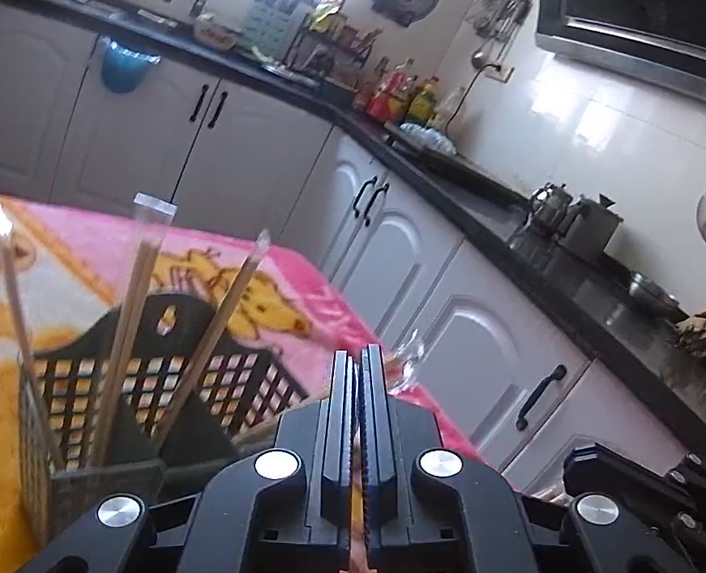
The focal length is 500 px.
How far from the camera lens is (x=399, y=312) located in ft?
3.618

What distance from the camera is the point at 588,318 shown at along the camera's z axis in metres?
0.670

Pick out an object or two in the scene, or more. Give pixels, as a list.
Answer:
- dark mesh utensil basket (82, 407)
- dark counter (511, 237)

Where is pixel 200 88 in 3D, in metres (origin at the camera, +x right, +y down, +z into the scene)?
(-0.467, -0.599, 1.393)

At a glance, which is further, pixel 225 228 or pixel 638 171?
pixel 225 228

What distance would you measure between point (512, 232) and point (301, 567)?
3.335 feet

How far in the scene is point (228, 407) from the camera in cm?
35.1

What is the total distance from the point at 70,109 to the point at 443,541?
1.598 metres

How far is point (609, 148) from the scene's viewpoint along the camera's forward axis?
131.3 centimetres

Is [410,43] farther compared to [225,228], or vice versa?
[410,43]

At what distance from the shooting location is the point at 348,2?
6.200 ft

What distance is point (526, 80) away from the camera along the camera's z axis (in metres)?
1.671

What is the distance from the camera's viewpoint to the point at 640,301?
0.958 metres

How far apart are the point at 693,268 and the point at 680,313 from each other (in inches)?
4.95

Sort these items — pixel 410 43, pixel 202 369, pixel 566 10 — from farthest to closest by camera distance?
pixel 410 43 > pixel 566 10 > pixel 202 369

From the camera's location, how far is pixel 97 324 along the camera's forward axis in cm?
24.4

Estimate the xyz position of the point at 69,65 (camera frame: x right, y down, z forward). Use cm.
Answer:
(-84.6, -64.2, 120.4)

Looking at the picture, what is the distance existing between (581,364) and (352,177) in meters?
0.934
